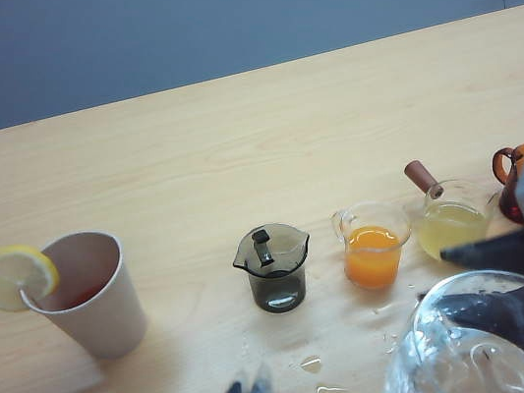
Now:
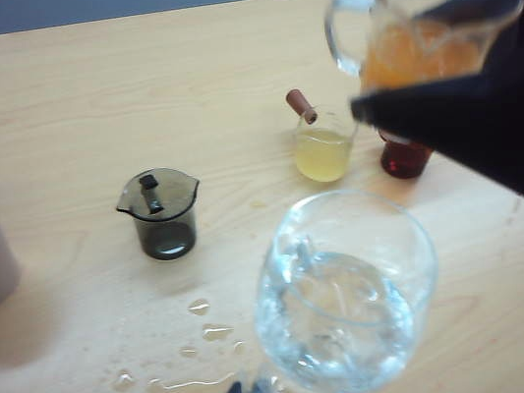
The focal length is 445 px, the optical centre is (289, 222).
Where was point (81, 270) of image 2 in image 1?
[200, 322]
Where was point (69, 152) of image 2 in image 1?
[188, 206]
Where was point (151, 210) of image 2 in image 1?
[263, 263]
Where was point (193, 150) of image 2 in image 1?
[300, 200]
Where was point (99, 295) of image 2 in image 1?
[217, 347]
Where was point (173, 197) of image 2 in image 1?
[283, 250]
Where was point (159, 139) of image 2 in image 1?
[268, 190]
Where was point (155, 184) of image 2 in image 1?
[267, 238]
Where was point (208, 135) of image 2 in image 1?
[314, 184]
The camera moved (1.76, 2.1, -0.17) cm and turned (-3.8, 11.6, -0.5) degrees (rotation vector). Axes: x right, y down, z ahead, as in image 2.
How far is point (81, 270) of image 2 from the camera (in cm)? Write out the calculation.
Same point in image 1: (200, 322)
Lens distortion: small
Without the rotation = (200, 322) rotated by (3.8, -11.6, 0.5) degrees = (102, 295)
Parallax in y = 295 − 270 = 25 px
Pixels from centre = 295 − 222 = 73 px
Depth = (focal length × move down − pixels from centre × move ahead) ÷ parallax = (445 × 2.1 − 73 × (-0.17)) ÷ 25 = (934.5 − (-12.41)) ÷ 25 = 946.91 ÷ 25 = 37.9 cm
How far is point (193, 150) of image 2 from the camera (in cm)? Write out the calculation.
Same point in image 1: (300, 200)
Lens distortion: small
Without the rotation = (300, 200) rotated by (3.8, -11.6, 0.5) degrees = (209, 169)
Parallax in y = 169 − 150 = 19 px
Pixels from centre = 169 − 222 = -53 px
Depth = (focal length × move down − pixels from centre × move ahead) ÷ parallax = (445 × 2.1 − (-53) × (-0.17)) ÷ 19 = (934.5 − 9.01) ÷ 19 = 925.49 ÷ 19 = 48.7 cm
